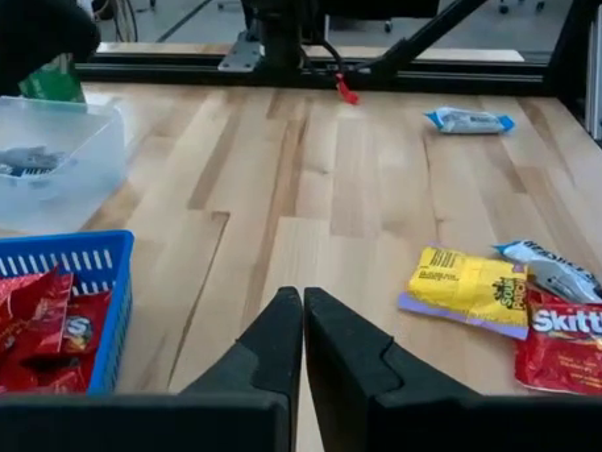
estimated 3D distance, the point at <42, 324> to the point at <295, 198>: 23.2 centimetres.
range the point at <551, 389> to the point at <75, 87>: 53.2 centimetres.
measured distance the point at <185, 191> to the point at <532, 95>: 46.3 centimetres.
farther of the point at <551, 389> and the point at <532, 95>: The point at <532, 95>.
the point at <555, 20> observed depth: 372.4 centimetres.
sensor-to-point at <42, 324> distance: 23.0 centimetres.
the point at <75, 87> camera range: 48.1 centimetres.
